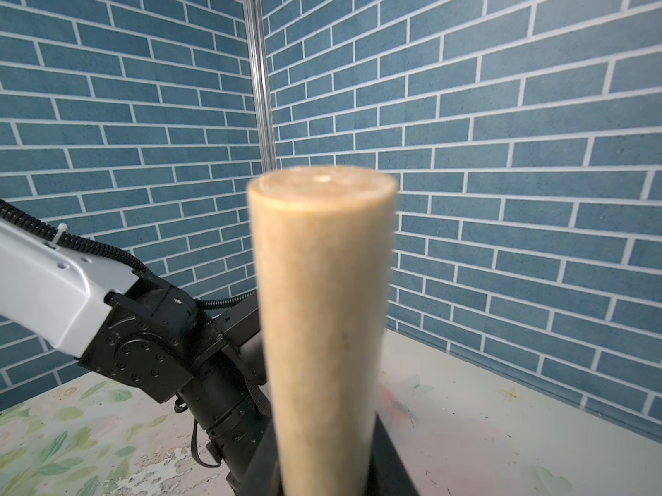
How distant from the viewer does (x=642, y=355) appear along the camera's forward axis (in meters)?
0.41

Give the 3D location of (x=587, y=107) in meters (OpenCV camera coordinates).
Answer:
(0.345, -0.177, 0.398)

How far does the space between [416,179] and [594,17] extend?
295mm

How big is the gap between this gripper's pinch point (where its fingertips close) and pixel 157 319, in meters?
0.17

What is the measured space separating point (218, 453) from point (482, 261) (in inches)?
19.59

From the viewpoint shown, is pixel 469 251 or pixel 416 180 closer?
pixel 469 251

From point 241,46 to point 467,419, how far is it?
943mm

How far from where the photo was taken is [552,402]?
45.7 centimetres

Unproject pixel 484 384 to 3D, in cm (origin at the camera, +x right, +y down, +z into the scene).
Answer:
(27.0, 22.6, 49.8)

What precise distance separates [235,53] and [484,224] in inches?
29.00

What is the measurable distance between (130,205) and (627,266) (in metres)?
0.91

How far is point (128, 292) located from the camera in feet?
0.68

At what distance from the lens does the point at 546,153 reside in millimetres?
436

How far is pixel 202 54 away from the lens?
0.69m

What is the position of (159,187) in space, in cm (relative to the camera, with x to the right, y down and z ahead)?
(-41.8, -13.6, 66.2)

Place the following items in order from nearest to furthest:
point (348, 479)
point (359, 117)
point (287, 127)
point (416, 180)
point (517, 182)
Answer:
point (348, 479) → point (517, 182) → point (416, 180) → point (359, 117) → point (287, 127)

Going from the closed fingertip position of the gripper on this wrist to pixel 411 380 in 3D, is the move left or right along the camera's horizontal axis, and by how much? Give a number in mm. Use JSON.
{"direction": "right", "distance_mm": 149}

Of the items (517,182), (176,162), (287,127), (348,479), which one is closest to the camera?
(348,479)

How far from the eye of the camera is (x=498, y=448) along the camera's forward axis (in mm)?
389

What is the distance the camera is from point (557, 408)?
17.64 inches

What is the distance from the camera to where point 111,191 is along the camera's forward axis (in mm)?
595

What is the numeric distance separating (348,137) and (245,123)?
331 millimetres

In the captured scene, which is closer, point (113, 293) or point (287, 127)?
point (113, 293)

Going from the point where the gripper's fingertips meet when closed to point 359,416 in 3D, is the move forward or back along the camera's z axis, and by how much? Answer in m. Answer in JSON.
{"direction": "back", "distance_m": 0.038}

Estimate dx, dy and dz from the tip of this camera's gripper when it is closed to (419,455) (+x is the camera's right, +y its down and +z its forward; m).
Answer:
(0.125, 0.214, 0.289)

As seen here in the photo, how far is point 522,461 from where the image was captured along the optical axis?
37.3cm
